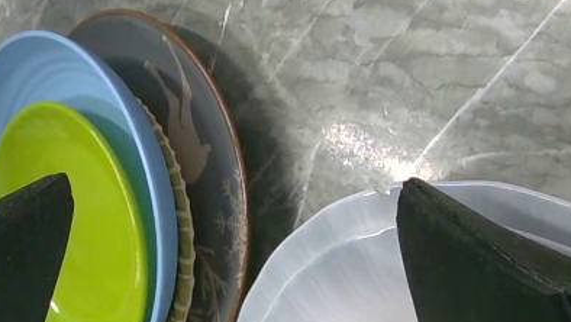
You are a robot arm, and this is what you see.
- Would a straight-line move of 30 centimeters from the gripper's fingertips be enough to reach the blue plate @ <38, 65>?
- yes
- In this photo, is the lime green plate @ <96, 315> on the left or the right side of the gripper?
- left
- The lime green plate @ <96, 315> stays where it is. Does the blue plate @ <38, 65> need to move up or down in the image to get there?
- down
